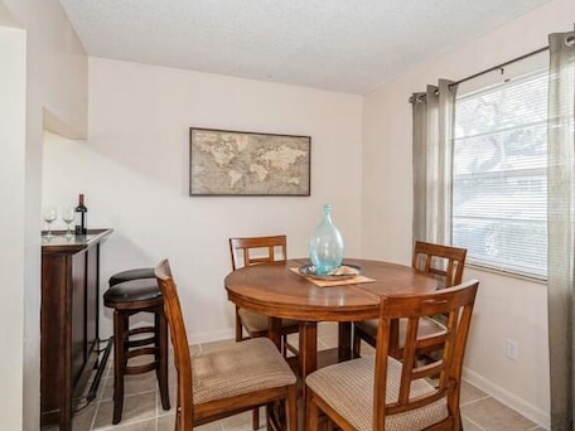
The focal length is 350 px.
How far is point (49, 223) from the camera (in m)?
2.32
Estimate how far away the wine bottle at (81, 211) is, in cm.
266.8
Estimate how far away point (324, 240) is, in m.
1.95
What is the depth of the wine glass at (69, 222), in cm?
257.0
